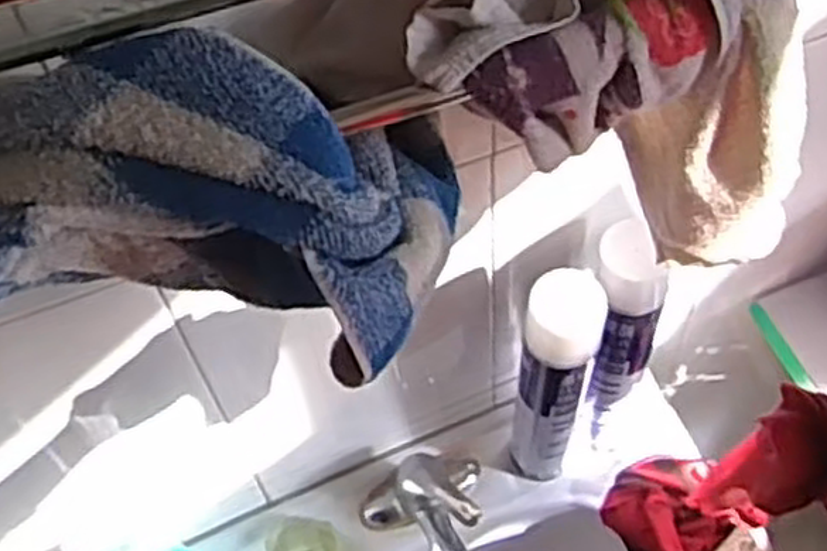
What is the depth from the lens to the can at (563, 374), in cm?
90.0
